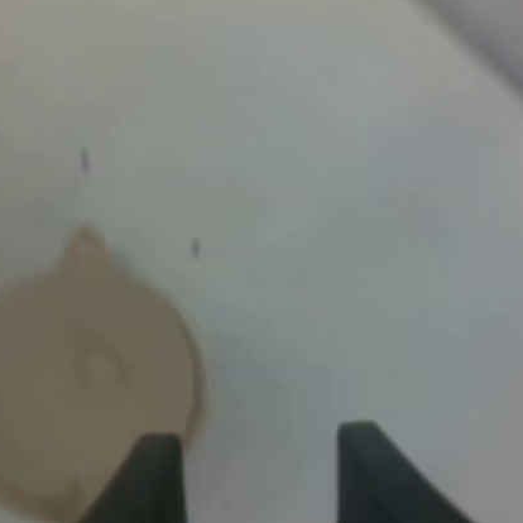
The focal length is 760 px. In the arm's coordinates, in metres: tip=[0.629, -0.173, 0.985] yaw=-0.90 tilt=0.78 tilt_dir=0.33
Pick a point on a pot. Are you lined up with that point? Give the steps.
Pot: pixel (73, 375)
Going straight down, the gripper lands at: (69, 513)
Offset right in the image ≈ -0.002 m
Offset up in the image ≈ 0.057 m
Image right, in the arm's axes = (cos(yaw), sin(yaw)) = (cos(-0.90), sin(-0.90)) = (0.622, -0.783)
Image up, in the arm's axes = (-sin(yaw), cos(yaw)) = (0.783, 0.622)
Move = offset right * image right + offset up * image up = -0.002 * (0.622, -0.783) + 0.057 * (0.783, 0.622) = (0.043, 0.037) m
Target = tip + move = (0.629, -0.173) + (0.043, 0.037) = (0.672, -0.136) m
Length of the move = sqrt(0.043^2 + 0.037^2) = 0.057 m
Lined up (within 0.02 m)? 0.057 >= 0.02, so no
